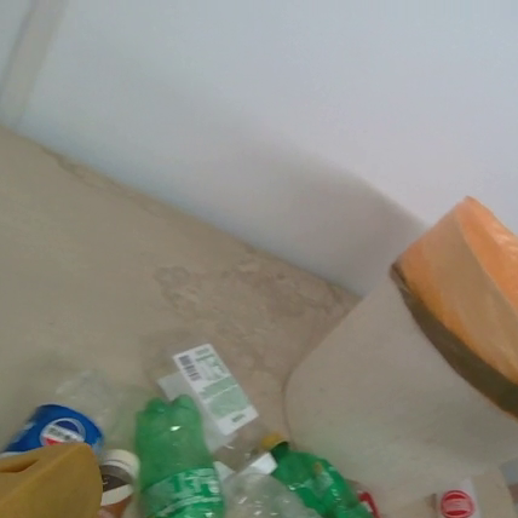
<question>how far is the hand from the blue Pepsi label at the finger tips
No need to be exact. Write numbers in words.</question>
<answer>Three hundred seven millimetres.</answer>
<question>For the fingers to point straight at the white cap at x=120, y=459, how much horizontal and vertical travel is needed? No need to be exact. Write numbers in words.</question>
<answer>Left one hundred sixty-three millimetres; down two hundred eleven millimetres.</answer>
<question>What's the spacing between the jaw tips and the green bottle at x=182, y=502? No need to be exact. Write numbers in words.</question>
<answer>Three hundred nine millimetres.</answer>
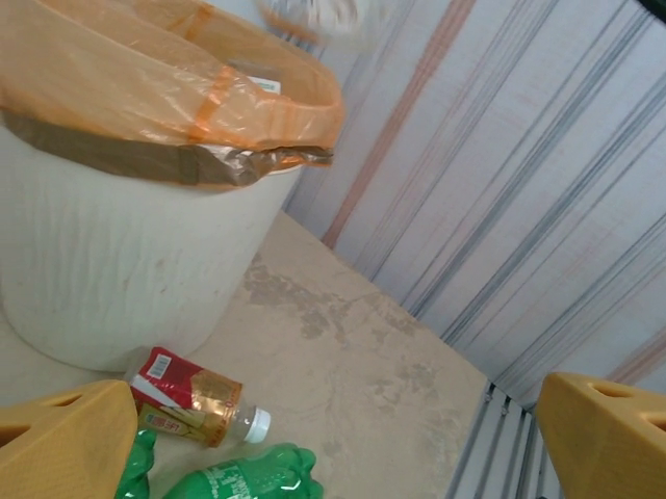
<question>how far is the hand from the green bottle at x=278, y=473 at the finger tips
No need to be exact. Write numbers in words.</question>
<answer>Two hundred seventy-three millimetres.</answer>
